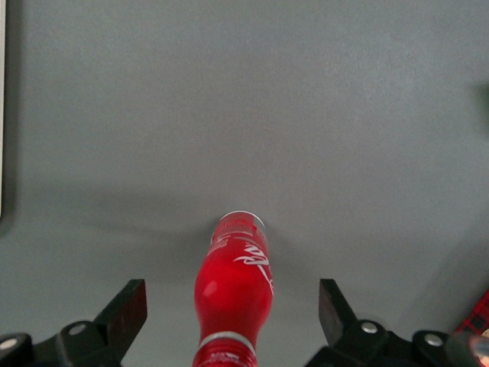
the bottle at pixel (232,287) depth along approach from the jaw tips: 16 millimeters
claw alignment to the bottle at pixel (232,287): Right 1 millimeter, down 10 millimeters
